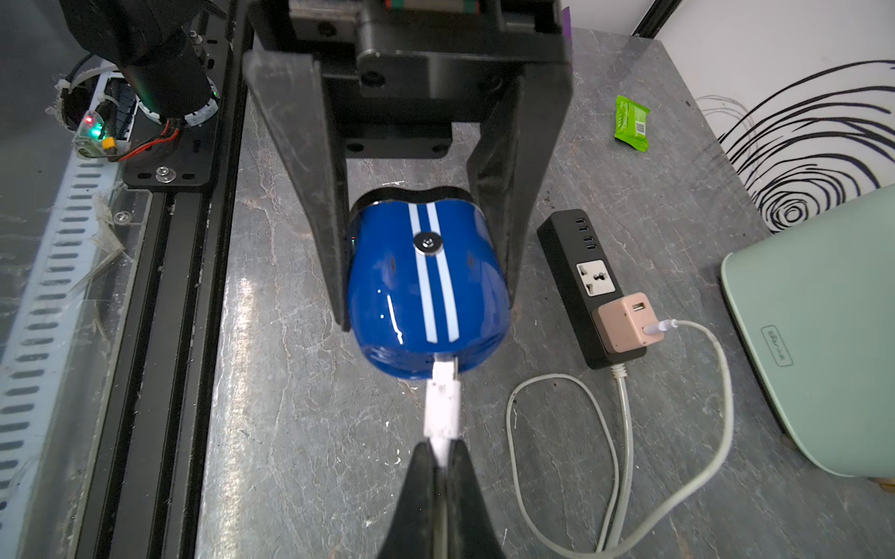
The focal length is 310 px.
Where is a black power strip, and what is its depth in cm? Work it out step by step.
Position in the image: (585, 280)
Edges: (561, 299), (615, 277)
Apparent size = sqrt((615 - 561)^2 + (299 - 277)^2) = 58 px
True size ≈ 5.9 cm
Depth = focal length * true size / apparent size = 310 * 5.9 / 58 = 31.5 cm
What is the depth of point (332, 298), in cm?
10.7
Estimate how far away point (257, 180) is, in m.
0.32
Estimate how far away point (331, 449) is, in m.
0.25
